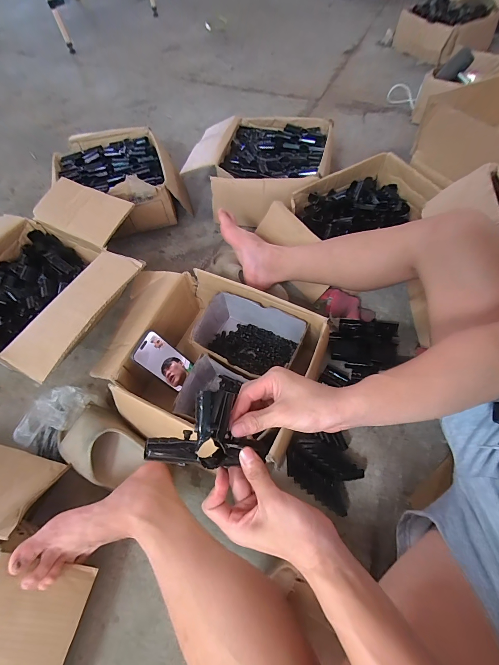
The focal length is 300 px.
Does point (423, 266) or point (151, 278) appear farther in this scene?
point (151, 278)

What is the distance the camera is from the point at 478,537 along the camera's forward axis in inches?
14.93

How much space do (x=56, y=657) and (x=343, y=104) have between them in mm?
1748

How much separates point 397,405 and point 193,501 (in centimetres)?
40.8

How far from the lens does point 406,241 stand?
52.3 cm

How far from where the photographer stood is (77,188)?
2.558ft

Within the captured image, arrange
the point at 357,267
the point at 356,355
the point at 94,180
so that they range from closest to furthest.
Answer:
the point at 357,267 < the point at 356,355 < the point at 94,180

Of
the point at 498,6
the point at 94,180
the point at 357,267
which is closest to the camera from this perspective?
the point at 357,267

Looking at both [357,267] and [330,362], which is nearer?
[357,267]

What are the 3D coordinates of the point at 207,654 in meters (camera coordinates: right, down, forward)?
(-0.045, 0.342, 0.313)

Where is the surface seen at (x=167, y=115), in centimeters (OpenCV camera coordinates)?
(-35.7, -94.0, 128.1)

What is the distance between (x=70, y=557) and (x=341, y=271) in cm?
67.1

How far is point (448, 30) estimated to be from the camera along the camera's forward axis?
1305 millimetres

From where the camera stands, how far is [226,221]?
723 mm

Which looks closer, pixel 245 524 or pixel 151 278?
pixel 245 524

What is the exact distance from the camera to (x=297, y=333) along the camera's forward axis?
64.5cm

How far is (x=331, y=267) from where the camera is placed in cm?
61.1

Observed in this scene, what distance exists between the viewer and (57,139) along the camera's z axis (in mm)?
1196

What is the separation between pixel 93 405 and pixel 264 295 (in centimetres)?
41.3

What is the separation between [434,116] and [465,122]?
0.069 meters

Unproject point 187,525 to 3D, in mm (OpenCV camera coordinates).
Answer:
(-88, 277, 422)

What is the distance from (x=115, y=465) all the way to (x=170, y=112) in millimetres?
1410

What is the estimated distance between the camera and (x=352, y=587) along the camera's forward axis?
0.867ft
